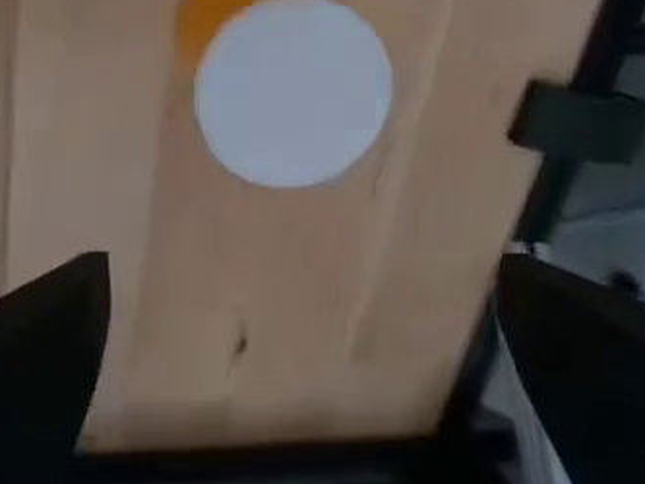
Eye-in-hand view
1. Measure how far the white cap at pixel x=293, y=78 is from the gripper's fingertips. Use millimeters. Answer in JSON.
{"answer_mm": 55}
